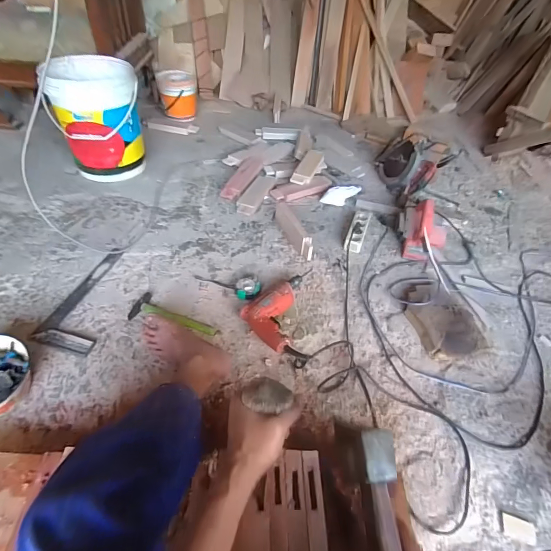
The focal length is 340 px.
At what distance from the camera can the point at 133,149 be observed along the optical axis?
4.342 feet

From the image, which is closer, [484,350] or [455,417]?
[455,417]

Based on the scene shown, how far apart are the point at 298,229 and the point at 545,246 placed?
0.948 meters

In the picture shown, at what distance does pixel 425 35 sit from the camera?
209.7 centimetres

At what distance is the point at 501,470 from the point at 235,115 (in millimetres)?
1823

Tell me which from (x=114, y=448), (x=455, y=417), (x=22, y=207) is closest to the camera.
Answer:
(x=114, y=448)

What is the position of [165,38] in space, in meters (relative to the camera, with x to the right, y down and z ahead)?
(-0.644, -1.391, 1.989)

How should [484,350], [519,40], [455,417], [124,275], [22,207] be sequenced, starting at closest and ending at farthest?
[455,417] < [484,350] < [124,275] < [22,207] < [519,40]

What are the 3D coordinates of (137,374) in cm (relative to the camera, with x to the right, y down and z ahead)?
(-32.6, 23.4, 80.0)

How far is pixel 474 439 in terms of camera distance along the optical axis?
74.9 cm

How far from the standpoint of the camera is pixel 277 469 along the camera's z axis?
564 millimetres

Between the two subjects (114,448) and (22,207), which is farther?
(22,207)

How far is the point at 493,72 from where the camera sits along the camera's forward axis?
207.5 centimetres

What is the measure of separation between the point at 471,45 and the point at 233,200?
1.962 m

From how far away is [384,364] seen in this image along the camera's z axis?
2.865 feet

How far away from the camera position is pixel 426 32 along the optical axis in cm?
210.0

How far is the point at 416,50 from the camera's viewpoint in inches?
77.39

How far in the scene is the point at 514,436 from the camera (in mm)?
766

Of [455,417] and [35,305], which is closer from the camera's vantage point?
[455,417]

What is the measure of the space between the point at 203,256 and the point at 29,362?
52.2 cm

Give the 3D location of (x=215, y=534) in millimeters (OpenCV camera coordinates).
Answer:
(-60, 259, 338)

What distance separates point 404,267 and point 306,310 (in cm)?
39.0

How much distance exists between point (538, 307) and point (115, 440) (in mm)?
1175
